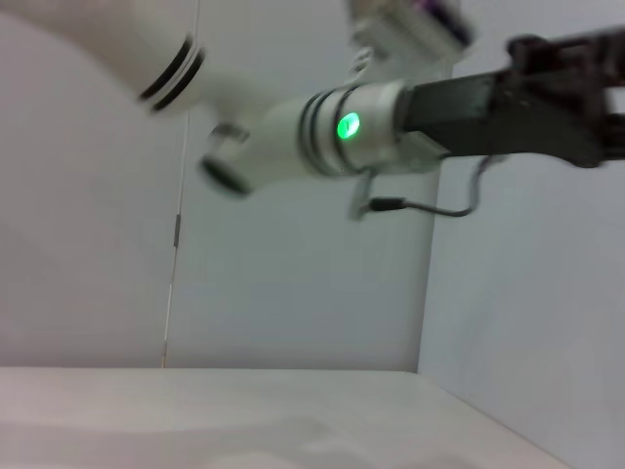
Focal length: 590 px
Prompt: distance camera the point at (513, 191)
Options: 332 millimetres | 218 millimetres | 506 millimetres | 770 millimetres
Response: 770 millimetres

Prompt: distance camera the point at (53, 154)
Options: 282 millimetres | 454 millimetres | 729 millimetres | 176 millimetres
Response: 729 millimetres

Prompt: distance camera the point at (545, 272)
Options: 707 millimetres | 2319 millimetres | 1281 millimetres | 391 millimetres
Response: 707 millimetres

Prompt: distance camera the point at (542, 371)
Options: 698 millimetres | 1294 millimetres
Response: 698 millimetres

